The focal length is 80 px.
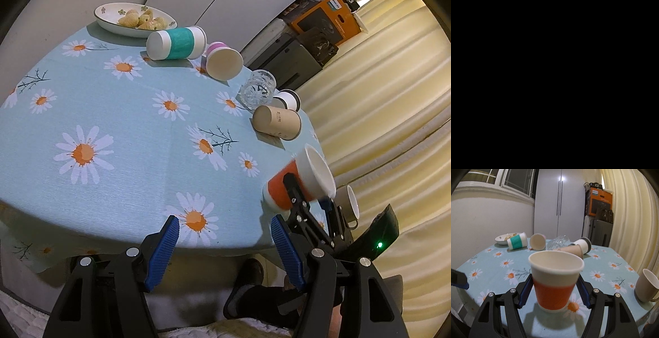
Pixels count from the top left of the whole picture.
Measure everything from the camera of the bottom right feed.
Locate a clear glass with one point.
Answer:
(557,243)

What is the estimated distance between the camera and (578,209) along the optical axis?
1.31 m

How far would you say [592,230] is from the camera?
107.4 centimetres

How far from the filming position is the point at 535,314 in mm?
110

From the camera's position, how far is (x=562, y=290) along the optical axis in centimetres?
8.4

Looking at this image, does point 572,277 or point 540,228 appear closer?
point 572,277

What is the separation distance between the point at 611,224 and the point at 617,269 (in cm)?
101.0

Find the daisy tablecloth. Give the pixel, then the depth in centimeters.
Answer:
(490, 268), 20.7 centimeters

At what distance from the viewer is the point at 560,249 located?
236 mm

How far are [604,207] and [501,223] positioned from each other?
1.53 metres

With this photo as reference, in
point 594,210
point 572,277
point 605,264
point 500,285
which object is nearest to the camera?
point 572,277

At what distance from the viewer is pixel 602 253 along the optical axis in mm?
371

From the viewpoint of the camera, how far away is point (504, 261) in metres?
0.26

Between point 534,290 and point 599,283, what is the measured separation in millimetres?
171

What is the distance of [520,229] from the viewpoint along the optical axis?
3.797ft

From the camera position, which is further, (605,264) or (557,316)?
(605,264)

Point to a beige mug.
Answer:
(646, 286)

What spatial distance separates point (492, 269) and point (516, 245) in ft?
0.54

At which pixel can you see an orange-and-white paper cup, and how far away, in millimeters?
(555,281), 77 millimeters

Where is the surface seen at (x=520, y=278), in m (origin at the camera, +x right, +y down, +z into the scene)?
(-0.087, 0.060, 0.190)

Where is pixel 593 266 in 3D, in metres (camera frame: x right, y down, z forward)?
(0.143, 0.040, 0.261)
